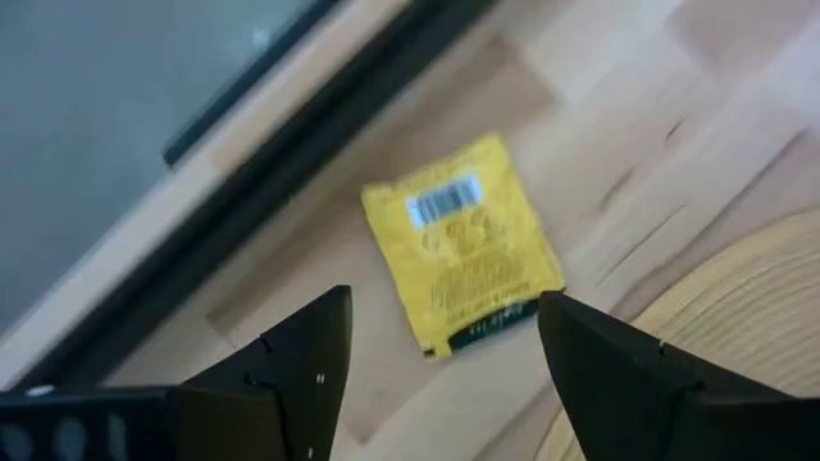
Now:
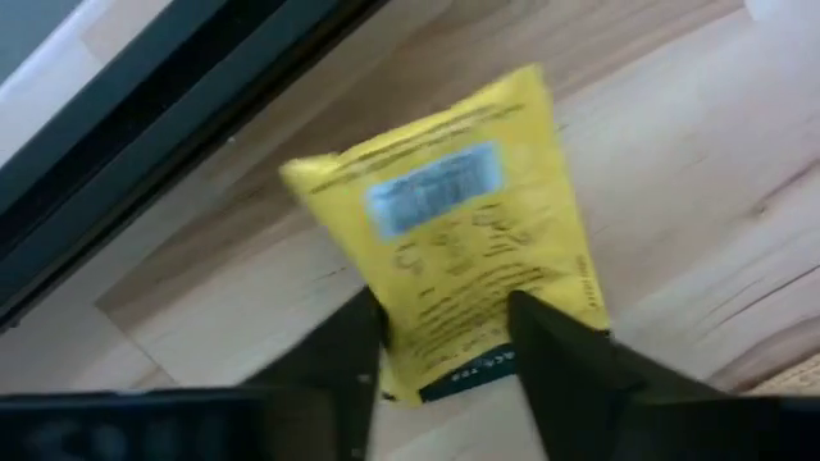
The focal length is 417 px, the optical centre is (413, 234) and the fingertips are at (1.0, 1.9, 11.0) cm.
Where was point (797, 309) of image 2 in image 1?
[644, 264]
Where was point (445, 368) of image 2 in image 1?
[461, 323]
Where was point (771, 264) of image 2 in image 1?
[620, 238]
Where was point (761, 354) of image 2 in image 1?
[636, 294]
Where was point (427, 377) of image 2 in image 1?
[450, 329]
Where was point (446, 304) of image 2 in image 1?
[460, 276]
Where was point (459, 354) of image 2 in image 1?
[472, 312]
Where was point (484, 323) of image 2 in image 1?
[488, 290]
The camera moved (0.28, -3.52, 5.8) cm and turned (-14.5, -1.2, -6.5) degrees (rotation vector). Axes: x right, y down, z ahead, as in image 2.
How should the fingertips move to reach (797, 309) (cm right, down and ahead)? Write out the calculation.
Match in image 1: (644, 264)
Lens distortion: small
With the camera's turn undone = (644, 264) rotated by (14.5, 1.2, 6.5) degrees = (658, 185)
Parallax in x = 658 - 797 = -139 px
Pixels from centre = 658 - 413 = 245 px
Depth = (focal length · move right - pixels from centre · move ahead) / parallax = (417 · 0.28 - 245 · 5.8) / (-139) = (116.76 - 1421) / (-139) = -1304.24 / (-139) = 9.4 cm
Right of the camera = (x - centre x) · depth / focal length = (797 - 413) · 9.4 / 417 = 8.7 cm
Down from the camera = (y - centre y) · depth / focal length = (309 - 234) · 9.4 / 417 = 1.7 cm
From the fingertips = (right, down, depth) - fingertips = (8.7, 1.7, 9.4) - (1.0, 1.9, 11.0) = (7.7, -0.2, -1.6) cm
Between the fingers? no
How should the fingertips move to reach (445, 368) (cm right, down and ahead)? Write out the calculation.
Match in image 1: (461, 323)
Lens distortion: small
With the camera's turn undone = (461, 323) rotated by (14.5, 1.2, 6.5) degrees = (464, 222)
Parallax in y = 222 - 368 = -146 px
Pixels from centre = 222 - 234 = -12 px
Depth = (focal length · move down - pixels from centre · move ahead) / parallax = (417 · (-3.52) - (-12) · 5.8) / (-146) = (-1467.84 - (-69.6)) / (-146) = -1398.24 / (-146) = 9.6 cm
Right of the camera = (x - centre x) · depth / focal length = (445 - 413) · 9.6 / 417 = 0.7 cm
Down from the camera = (y - centre y) · depth / focal length = (368 - 234) · 9.6 / 417 = 3.1 cm
From the fingertips = (right, down, depth) - fingertips = (0.7, 3.1, 9.6) - (1.0, 1.9, 11.0) = (-0.3, 1.2, -1.4) cm
Between the fingers? yes
